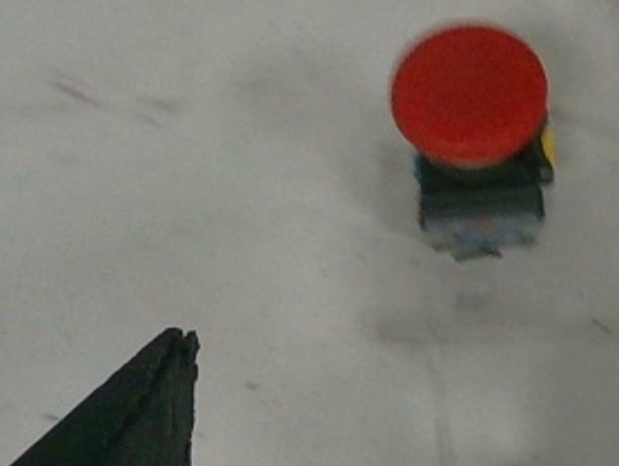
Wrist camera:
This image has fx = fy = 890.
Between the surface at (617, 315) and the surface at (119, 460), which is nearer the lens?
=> the surface at (119, 460)
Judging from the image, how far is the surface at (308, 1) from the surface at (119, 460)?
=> 25.3 centimeters
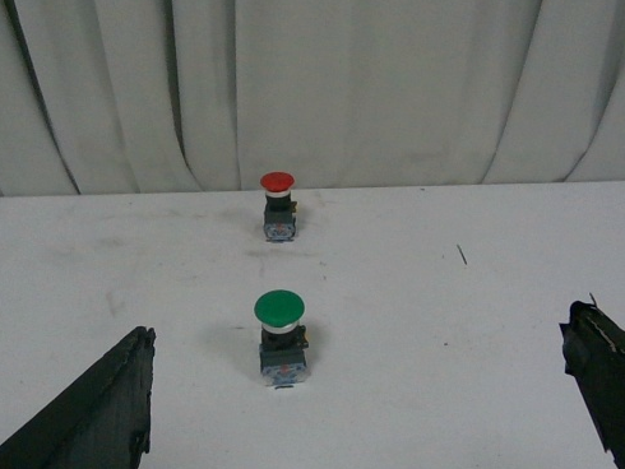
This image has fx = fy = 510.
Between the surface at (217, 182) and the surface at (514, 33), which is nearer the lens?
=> the surface at (514, 33)
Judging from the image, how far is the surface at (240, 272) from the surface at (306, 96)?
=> 22.8 centimeters
